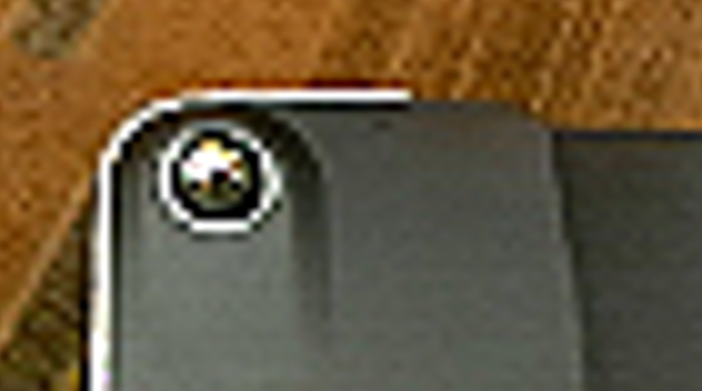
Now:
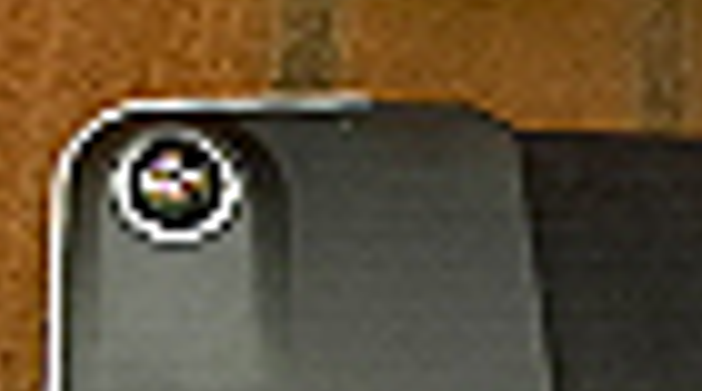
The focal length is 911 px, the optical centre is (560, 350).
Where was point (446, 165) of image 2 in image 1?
[480, 162]
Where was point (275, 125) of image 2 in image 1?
[314, 118]
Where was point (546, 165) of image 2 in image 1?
[578, 160]
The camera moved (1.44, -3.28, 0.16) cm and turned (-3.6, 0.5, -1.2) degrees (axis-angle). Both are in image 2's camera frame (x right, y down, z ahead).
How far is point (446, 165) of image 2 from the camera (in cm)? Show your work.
Same point in image 1: (480, 162)
Lens distortion: small
Corrected for the turn = (480, 162) rotated by (3.6, -0.5, 1.2) degrees = (475, 100)
Disparity in y = 100 - 165 = -65 px
Pixels from centre = 100 - 350 = -250 px
Depth = (focal length * move down - pixels from centre * move ahead) / disparity = (911 * (-3.28) - (-250) * 0.16) / (-65) = (-2988.08 - (-40)) / (-65) = -2948.08 / (-65) = 45.4 cm
